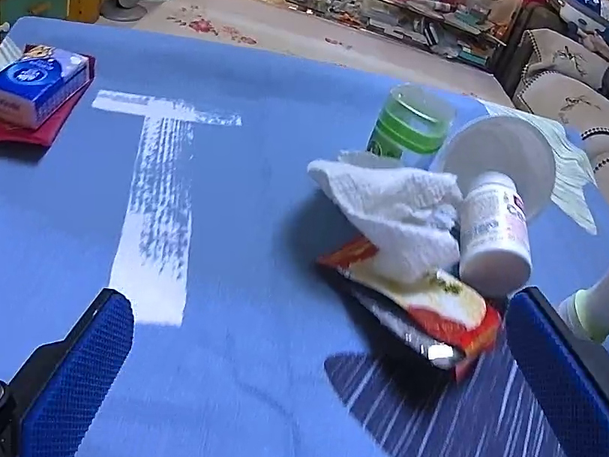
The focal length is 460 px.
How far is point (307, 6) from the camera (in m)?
2.50
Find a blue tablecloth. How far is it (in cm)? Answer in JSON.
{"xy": [206, 426], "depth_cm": 17.1}
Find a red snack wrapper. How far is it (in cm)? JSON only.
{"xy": [423, 314], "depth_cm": 22.3}
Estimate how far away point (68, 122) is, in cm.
30.1
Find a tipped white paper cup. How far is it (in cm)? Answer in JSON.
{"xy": [506, 155], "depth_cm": 31.4}
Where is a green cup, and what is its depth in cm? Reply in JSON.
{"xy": [409, 121], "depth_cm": 31.7}
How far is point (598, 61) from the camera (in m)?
1.95
